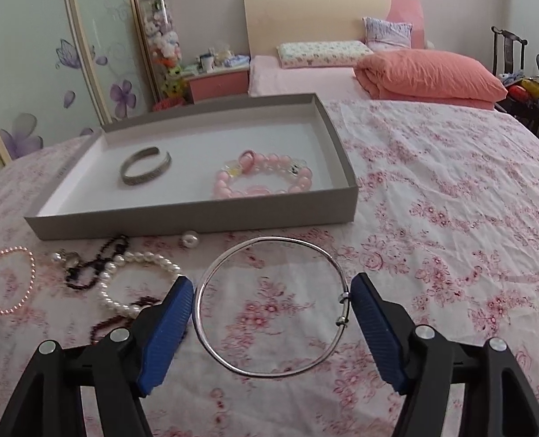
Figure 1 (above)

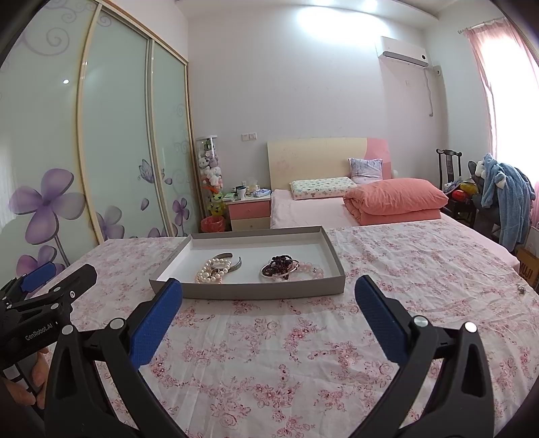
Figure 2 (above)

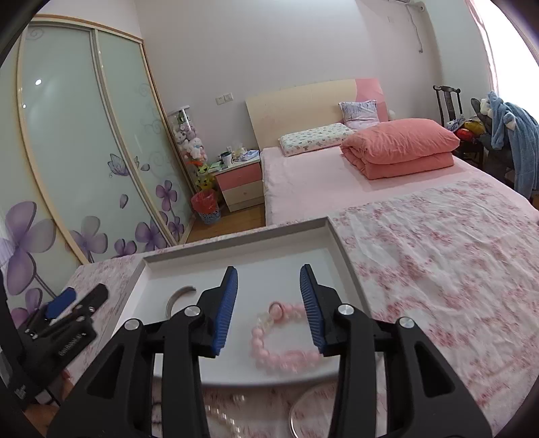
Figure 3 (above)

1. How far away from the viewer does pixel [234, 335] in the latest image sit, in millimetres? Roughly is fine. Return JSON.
{"value_mm": 202}
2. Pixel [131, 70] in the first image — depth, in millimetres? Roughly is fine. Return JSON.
{"value_mm": 1664}
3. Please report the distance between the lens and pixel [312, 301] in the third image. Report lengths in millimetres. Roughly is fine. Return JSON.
{"value_mm": 89}
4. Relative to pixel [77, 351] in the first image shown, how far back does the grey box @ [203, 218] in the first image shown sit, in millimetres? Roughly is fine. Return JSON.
{"value_mm": 133}
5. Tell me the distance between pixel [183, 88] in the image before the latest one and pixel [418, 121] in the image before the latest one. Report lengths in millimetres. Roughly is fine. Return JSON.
{"value_mm": 3075}
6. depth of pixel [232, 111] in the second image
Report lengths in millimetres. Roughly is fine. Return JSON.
{"value_mm": 2183}
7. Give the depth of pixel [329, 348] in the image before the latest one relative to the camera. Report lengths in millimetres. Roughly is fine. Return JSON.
{"value_mm": 203}
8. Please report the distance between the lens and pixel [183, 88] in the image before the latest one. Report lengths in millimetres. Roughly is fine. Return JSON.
{"value_mm": 1961}
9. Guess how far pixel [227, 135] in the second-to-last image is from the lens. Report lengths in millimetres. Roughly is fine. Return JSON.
{"value_mm": 2276}
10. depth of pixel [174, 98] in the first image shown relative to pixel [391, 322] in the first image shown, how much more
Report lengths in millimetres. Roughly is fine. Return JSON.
{"value_mm": 1856}
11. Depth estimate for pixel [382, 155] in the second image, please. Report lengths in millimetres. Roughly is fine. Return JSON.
{"value_mm": 2184}
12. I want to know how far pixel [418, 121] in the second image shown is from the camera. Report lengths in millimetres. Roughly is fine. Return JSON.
{"value_mm": 2072}
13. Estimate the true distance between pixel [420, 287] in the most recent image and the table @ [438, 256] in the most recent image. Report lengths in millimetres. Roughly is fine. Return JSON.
{"value_mm": 60}
